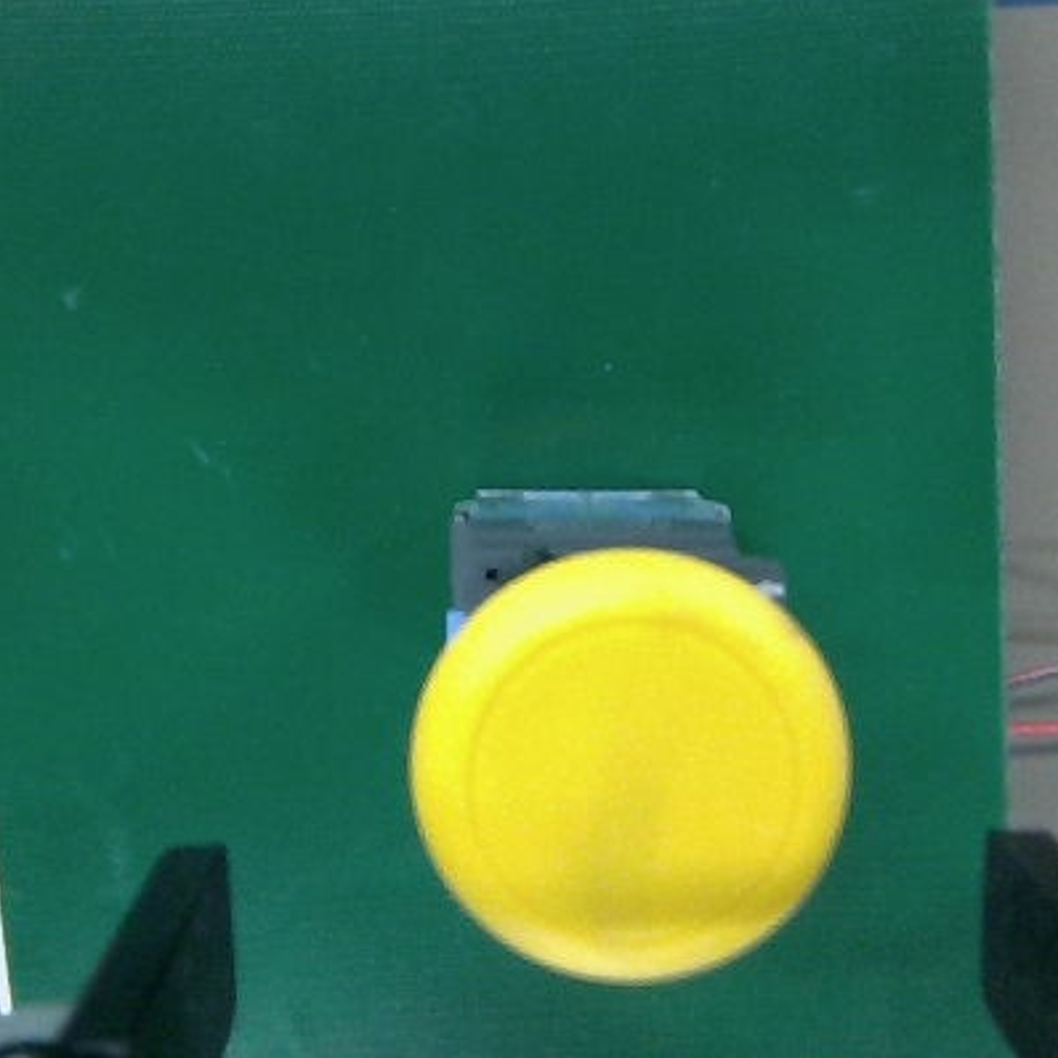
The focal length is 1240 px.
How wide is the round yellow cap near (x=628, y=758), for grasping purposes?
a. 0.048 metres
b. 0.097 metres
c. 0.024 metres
a
